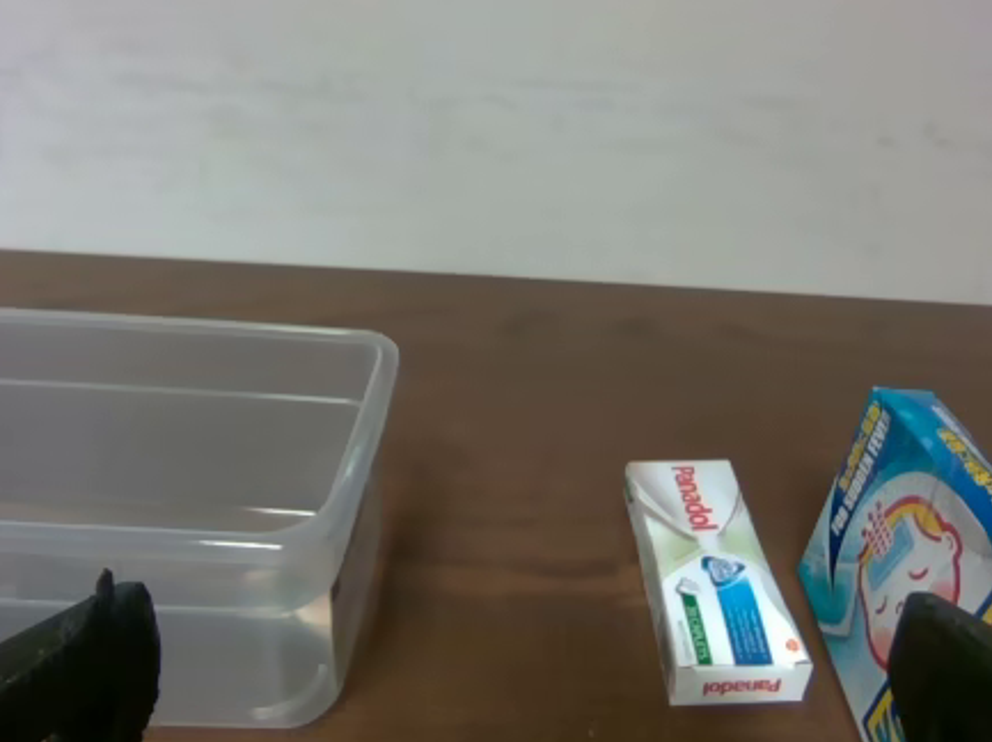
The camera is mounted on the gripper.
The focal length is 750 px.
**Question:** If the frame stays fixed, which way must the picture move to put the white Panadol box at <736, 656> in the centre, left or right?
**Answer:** Left

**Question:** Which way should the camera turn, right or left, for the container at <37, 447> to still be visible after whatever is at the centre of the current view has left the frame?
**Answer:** Left

